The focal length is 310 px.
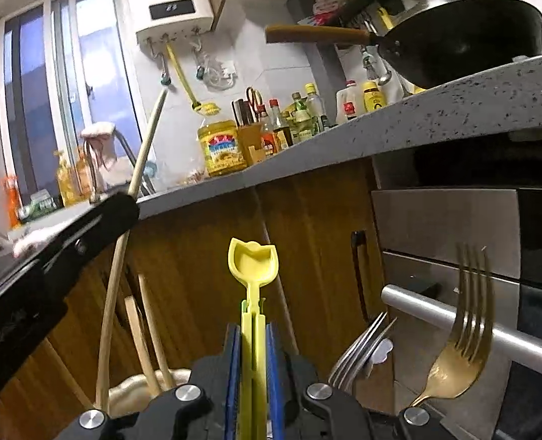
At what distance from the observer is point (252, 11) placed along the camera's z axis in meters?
1.12

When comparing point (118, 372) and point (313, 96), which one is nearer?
point (118, 372)

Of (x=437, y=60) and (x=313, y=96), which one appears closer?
(x=437, y=60)

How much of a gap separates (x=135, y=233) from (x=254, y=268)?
0.66 metres

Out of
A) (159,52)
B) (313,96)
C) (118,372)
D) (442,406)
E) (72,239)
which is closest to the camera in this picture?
(72,239)

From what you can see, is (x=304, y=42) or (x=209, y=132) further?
(x=209, y=132)

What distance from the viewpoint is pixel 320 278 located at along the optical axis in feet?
1.93

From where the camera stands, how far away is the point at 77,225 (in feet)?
0.36

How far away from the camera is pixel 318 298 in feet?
2.04

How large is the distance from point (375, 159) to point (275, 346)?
32.7 centimetres

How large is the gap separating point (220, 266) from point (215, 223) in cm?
11.3

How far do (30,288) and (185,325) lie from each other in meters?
0.77

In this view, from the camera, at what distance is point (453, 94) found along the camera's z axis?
0.616ft

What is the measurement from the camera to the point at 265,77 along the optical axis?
1.15 m

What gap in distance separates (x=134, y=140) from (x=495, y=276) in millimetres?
1521

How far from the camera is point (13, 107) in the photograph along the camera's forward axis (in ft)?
3.68

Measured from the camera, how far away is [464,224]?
245mm

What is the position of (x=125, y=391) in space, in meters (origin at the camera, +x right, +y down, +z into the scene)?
(-0.092, 0.108, 0.160)

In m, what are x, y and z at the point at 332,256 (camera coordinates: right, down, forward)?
(0.105, 0.060, 0.516)

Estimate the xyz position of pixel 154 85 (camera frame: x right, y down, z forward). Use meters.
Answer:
(-0.509, -0.620, 1.238)

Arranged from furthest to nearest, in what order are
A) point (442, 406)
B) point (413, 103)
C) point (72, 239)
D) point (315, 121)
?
point (315, 121) > point (442, 406) > point (413, 103) > point (72, 239)

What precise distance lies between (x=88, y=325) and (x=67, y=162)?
33.88 inches

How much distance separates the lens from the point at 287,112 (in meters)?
1.10
